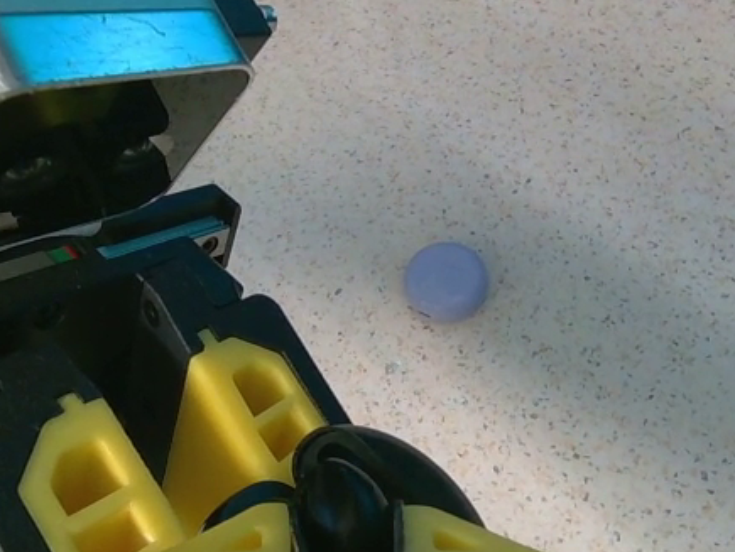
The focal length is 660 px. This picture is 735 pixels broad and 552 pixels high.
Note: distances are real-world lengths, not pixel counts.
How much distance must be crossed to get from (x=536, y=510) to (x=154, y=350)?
0.253 metres

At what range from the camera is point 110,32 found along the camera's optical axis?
79 millimetres

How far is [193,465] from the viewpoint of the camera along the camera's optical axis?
136 mm

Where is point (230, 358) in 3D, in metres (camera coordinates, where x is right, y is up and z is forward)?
(-0.027, -0.017, 0.131)

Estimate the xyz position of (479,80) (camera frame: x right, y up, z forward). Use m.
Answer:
(0.081, 0.142, 0.489)

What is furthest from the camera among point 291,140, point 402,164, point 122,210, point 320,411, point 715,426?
point 291,140

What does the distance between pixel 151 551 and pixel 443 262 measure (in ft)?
0.991

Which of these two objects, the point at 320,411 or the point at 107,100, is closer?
the point at 107,100

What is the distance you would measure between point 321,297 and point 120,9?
1.117 ft

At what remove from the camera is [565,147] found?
1.449 ft

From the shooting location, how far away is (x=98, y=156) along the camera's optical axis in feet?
0.310

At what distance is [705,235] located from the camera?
0.388 m

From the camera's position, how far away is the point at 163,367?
0.134m

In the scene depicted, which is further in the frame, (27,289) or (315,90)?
(315,90)

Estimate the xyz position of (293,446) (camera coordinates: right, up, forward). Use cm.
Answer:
(-1.5, -3.5, 13.3)

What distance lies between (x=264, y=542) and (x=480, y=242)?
0.353 meters

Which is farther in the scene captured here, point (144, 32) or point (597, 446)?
point (597, 446)

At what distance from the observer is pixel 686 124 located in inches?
17.01

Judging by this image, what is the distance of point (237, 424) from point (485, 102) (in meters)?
0.397

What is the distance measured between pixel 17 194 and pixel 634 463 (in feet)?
1.043

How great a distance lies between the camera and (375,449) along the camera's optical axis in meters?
0.118

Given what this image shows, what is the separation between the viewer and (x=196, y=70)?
8.6cm

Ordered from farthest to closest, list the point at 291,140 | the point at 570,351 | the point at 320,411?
the point at 291,140
the point at 570,351
the point at 320,411
